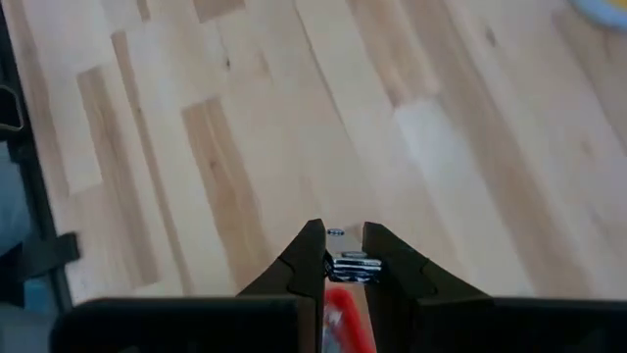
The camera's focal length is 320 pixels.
Q1. What's the range from the camera to the point at (25, 120)?
A1. 298 millimetres

Q2. What's the camera depth reading for the point at (593, 227)?
A2. 245 millimetres

Q3. Say whether the point at (44, 201) is located less than 160 millimetres from the camera that shot this.
A3. no

Q4. From where this photo was taken, how far away is the point at (312, 46)?
A4. 288 millimetres

Q5. Say the depth of the point at (88, 94).
A5. 301 millimetres

